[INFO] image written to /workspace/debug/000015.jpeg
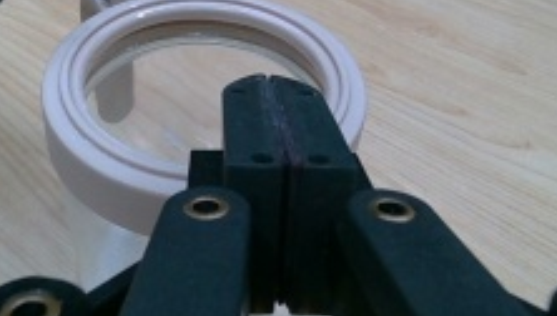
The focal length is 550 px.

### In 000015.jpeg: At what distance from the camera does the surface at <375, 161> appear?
0.251 metres

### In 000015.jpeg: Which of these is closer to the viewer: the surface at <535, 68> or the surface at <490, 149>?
the surface at <490, 149>

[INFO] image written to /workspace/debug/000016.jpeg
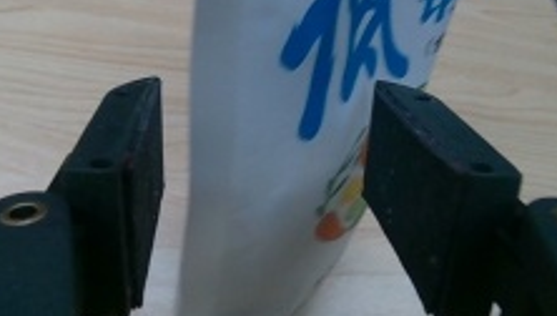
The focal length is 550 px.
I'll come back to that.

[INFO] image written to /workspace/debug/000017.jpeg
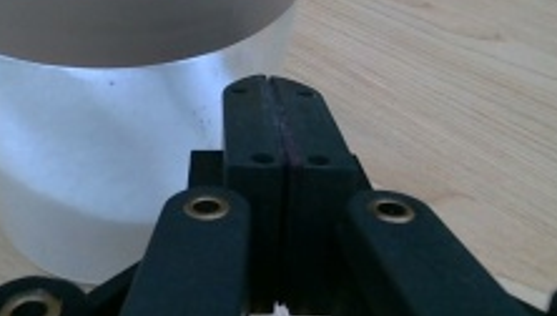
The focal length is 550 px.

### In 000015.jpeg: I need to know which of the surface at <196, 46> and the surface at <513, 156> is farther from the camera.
the surface at <513, 156>

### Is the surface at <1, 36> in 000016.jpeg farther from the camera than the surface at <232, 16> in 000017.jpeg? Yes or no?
yes

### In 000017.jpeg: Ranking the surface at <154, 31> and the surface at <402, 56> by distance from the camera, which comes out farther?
the surface at <402, 56>

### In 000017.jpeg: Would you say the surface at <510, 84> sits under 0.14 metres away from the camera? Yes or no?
no

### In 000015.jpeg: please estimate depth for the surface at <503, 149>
0.267 metres

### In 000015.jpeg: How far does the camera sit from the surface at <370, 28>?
0.326 metres

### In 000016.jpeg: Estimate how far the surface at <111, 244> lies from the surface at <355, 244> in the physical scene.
0.133 metres

